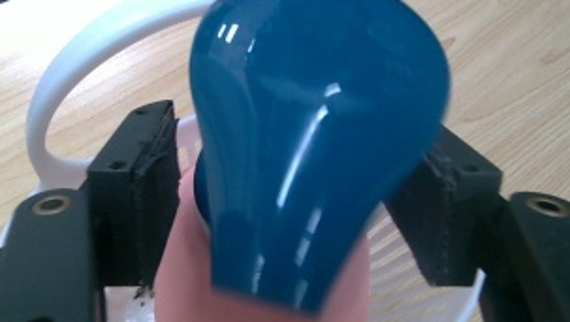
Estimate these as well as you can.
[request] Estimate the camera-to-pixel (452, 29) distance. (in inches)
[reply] 12.2
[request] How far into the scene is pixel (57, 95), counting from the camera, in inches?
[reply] 3.7
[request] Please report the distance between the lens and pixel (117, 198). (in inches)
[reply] 2.9
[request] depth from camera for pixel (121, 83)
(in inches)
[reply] 9.9
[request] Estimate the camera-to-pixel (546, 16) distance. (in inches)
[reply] 12.9
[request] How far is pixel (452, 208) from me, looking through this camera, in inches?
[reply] 3.2
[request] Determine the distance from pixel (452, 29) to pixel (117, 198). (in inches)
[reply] 11.8
